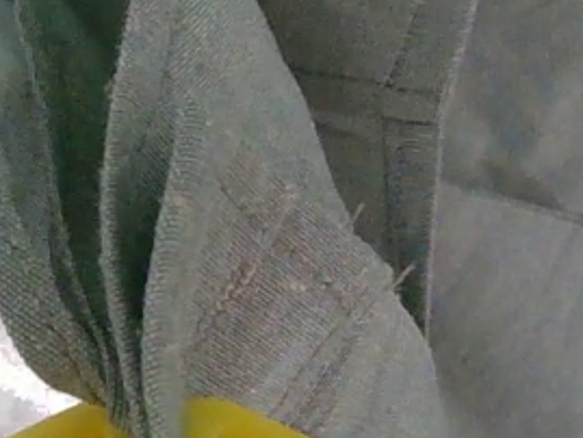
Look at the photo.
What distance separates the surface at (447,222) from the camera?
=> 17.5 centimeters
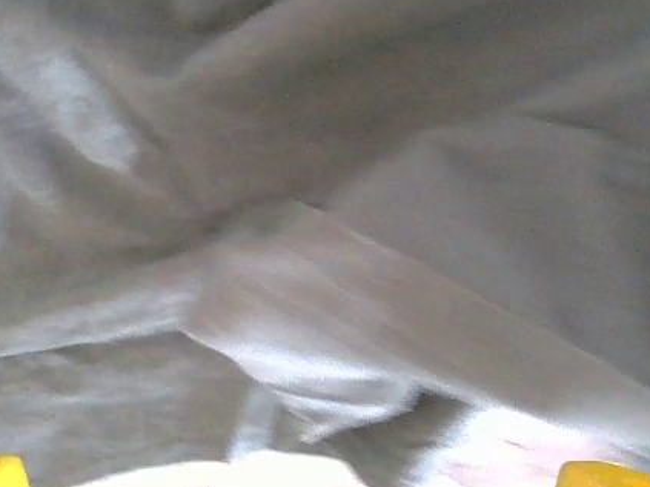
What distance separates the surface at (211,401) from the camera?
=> 30.7 centimeters
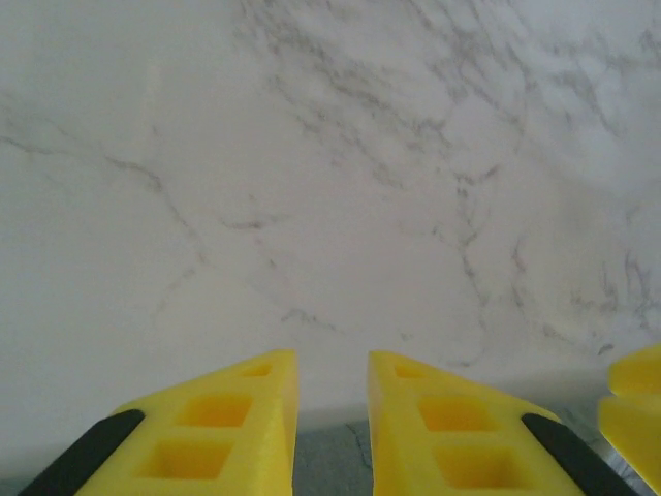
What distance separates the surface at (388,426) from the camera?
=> 6.4 centimeters
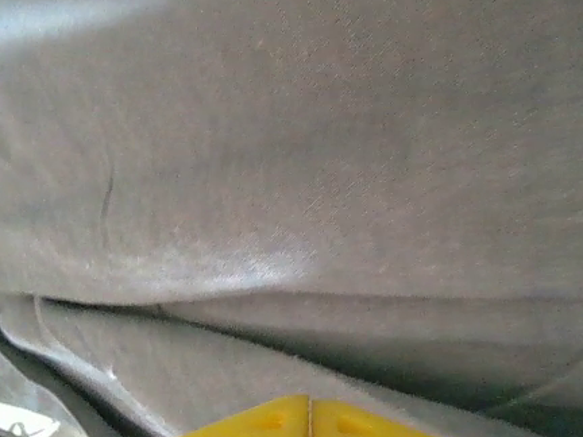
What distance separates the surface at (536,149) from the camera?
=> 8.6 centimeters
